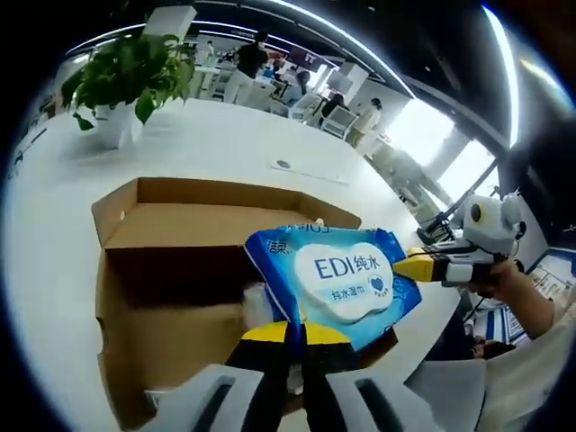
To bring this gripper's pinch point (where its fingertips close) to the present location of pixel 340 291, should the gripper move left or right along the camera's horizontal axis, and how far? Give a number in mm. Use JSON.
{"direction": "right", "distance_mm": 36}

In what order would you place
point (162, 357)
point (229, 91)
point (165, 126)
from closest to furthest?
point (162, 357) < point (165, 126) < point (229, 91)

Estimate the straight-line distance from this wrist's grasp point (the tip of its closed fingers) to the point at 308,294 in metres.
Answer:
0.014

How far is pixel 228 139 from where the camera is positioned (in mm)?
480

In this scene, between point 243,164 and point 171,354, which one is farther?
point 243,164

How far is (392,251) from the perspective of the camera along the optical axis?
19.9cm

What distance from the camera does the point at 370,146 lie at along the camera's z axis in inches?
144.41

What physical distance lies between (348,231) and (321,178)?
417 mm

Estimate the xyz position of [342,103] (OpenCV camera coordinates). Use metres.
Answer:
(0.744, -2.152, 2.491)

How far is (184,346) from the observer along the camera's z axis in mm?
155

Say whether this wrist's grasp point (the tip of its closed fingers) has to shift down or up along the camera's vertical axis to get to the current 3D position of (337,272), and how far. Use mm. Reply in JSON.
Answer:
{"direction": "up", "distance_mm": 20}

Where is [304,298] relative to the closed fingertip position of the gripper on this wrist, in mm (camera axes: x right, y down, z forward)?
(8, -7, 0)

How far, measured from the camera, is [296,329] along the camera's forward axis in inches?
4.11

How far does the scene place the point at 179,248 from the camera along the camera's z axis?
144 millimetres

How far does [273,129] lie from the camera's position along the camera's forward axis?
2.267 feet

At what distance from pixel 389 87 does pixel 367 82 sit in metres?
0.872

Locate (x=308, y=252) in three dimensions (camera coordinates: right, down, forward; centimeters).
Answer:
(0.9, 1.4, 14.9)

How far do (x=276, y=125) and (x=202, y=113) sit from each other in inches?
13.11

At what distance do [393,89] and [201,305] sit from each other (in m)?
6.183

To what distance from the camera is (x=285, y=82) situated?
2.246m

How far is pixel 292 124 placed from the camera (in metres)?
0.865

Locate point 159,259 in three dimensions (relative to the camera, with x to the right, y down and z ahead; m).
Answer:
(-0.126, 0.023, 0.141)

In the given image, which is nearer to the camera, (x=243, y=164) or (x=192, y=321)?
(x=192, y=321)

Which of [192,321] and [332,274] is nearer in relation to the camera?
[332,274]

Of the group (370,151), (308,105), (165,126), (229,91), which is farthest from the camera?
(370,151)

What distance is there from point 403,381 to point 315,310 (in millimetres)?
312

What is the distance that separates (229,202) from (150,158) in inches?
9.38
